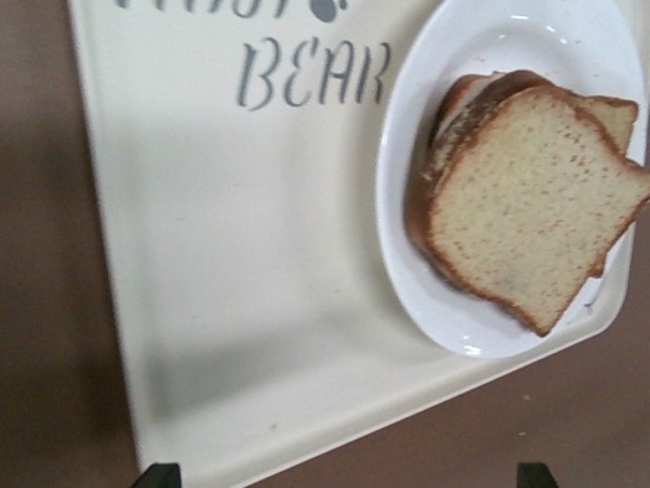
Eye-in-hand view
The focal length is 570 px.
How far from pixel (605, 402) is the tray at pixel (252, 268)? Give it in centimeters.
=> I'd say 37.7cm.
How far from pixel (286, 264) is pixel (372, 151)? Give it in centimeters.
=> I'd say 7.5cm.
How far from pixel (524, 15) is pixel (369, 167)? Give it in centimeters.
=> I'd say 12.3cm.
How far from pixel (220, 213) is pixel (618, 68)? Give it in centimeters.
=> I'd say 27.7cm.
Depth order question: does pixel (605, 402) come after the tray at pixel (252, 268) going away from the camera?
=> Yes.
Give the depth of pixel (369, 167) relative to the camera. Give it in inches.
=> The camera is 11.8in from pixel (369, 167).
